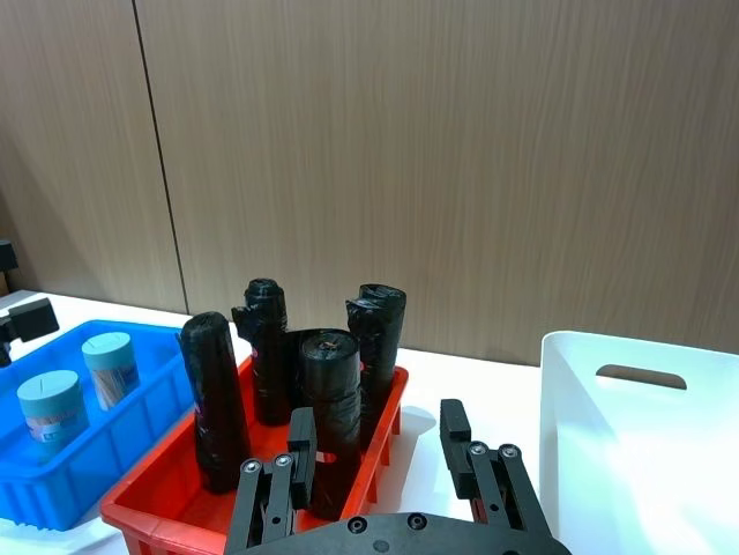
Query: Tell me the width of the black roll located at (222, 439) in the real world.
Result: Roughly 1.4 in.
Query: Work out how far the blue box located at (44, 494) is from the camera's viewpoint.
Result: Approximately 13.9 in.
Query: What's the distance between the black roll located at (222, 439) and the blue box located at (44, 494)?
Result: Around 5.4 in, point to point.
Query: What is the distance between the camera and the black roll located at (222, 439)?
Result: Estimated at 15.3 in.
